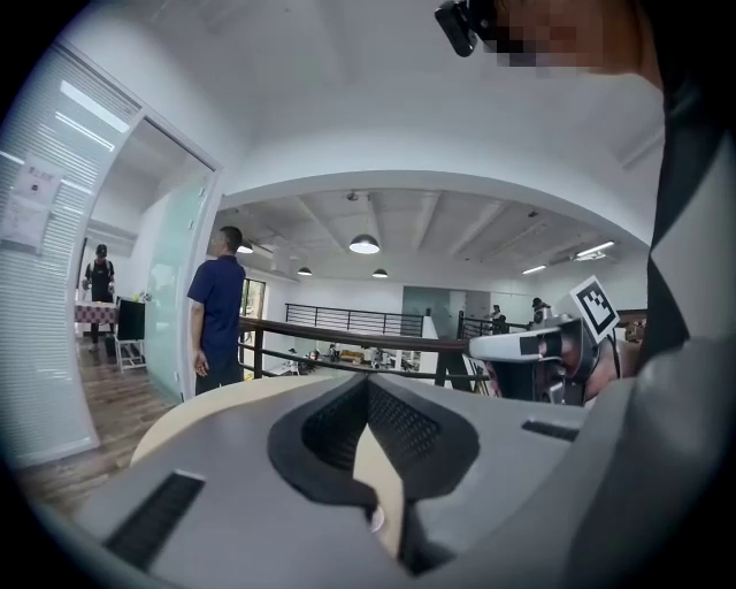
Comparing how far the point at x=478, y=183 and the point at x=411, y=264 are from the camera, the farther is the point at x=411, y=264.
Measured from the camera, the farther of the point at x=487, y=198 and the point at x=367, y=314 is the point at x=367, y=314.
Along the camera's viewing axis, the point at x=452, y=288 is 6.56m out.
